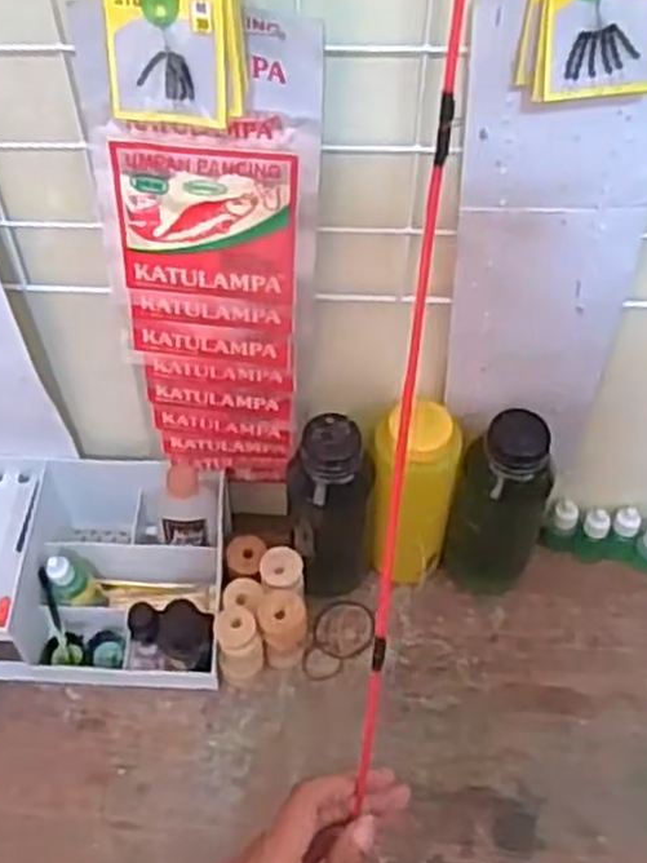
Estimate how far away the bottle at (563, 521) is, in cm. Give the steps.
Opposite edges: (569, 500), (554, 549)
Physical span ≈ 4.2 cm
Apparent span = √((569 − 554)² + (549 − 500)²) = 51 px
Focal length ≈ 960 px
Depth = focal length × physical span / apparent span = 960 × 4.2 / 51 = 79.1 cm
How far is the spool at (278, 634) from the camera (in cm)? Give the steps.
Opposite edges: (279, 590), (286, 669)
Physical span ≈ 6.0 cm
Apparent span = √((286 − 279)² + (669 − 590)²) = 79 px
Depth = focal length × physical span / apparent span = 960 × 6.0 / 79 = 72.9 cm
